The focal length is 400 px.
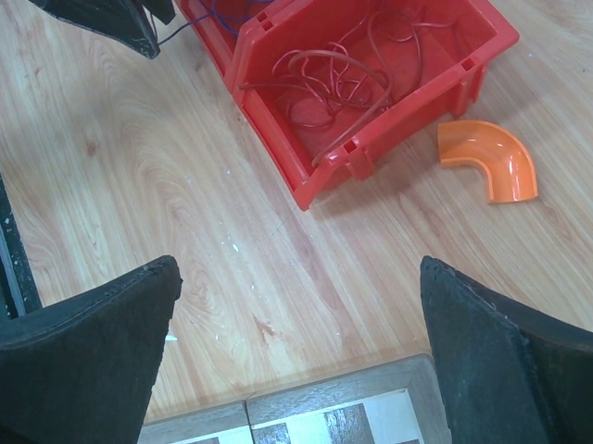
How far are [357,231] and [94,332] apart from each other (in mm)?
250

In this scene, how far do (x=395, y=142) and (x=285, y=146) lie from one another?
87 millimetres

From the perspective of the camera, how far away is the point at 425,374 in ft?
0.889

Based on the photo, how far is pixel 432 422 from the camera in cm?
26.5

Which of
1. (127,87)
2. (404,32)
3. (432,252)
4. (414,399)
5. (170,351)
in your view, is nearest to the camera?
(414,399)

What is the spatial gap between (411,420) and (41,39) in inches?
21.58

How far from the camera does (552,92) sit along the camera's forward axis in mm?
295

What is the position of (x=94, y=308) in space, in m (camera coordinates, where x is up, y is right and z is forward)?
(-0.021, -0.048, 0.096)

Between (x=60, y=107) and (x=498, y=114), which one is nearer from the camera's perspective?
(x=498, y=114)

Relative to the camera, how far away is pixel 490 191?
0.284m

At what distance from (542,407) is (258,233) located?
29.5cm

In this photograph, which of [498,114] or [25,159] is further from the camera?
[25,159]

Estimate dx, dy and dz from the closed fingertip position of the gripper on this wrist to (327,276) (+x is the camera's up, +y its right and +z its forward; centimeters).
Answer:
(-2.7, 2.6, 17.7)

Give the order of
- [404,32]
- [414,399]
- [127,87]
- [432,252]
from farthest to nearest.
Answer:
[127,87]
[404,32]
[432,252]
[414,399]

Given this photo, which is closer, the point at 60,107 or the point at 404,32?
the point at 404,32

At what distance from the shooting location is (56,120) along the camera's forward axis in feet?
1.446

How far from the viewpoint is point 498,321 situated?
0.271 ft

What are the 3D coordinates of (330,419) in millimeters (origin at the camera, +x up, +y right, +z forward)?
(-142, 25, 285)

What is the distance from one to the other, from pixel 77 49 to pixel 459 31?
0.403 meters

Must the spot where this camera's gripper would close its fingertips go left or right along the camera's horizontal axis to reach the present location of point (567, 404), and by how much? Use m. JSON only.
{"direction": "right", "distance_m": 0.042}

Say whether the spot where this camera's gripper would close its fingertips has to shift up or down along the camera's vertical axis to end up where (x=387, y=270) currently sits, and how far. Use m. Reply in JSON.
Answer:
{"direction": "down", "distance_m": 0.021}

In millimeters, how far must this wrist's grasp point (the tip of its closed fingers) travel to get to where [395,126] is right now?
146

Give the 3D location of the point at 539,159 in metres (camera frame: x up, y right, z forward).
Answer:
(0.047, 0.184, 0.291)

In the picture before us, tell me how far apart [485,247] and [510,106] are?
113 millimetres

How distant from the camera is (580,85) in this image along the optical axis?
29.0 centimetres

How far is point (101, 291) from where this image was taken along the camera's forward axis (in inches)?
4.25

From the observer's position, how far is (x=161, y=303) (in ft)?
0.441
